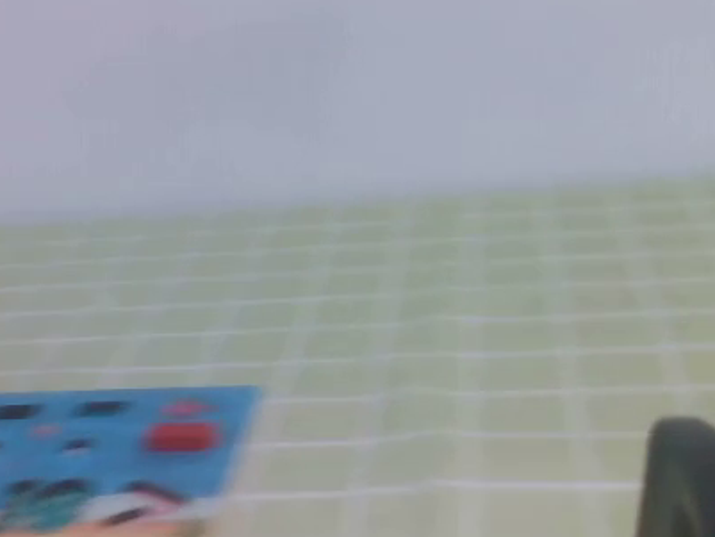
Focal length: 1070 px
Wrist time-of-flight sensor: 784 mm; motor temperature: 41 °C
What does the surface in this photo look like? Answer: Pale green with a white grid pattern
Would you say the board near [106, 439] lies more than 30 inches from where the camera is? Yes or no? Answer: No.
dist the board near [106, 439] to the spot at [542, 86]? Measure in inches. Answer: Approximately 15.8 inches.
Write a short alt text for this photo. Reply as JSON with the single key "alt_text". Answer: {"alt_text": "Blurry view of a pale green checked surface with a colourful blue board at the lower left and a dark gripper tip at the right edge"}
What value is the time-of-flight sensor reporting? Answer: 784 mm
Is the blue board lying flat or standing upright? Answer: The blue board is lying flat on the surface.
